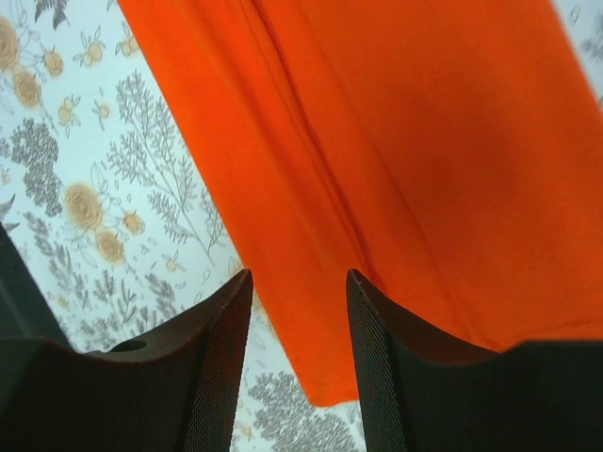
[request] The orange-red fabric seen at (413,143) stays where it is. Does the floral cloth seen at (109,216) need to be moved left or right to reach it?
[reply] Right.
[request] To head to the floral cloth seen at (109,216), should the orange-red fabric seen at (413,143) move down or up in the image?
[reply] Down.
[request] i'm wondering: would 22 cm forward leave the fingertips short of the floral cloth seen at (109,216)? True or false?
[reply] False.
